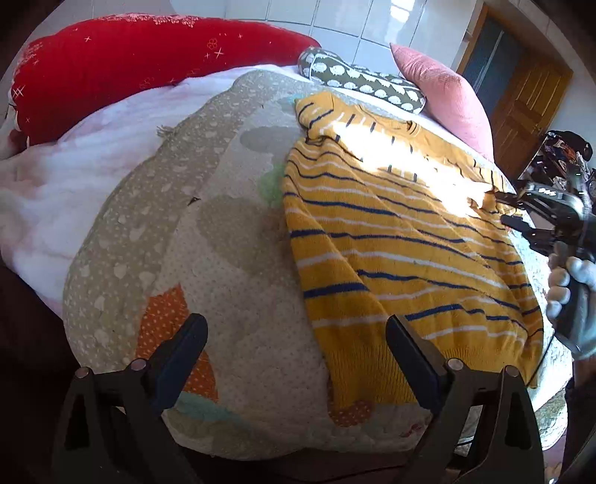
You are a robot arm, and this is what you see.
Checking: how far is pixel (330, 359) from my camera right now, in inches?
5.1 inches
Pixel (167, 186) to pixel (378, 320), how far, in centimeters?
22.1 centimeters
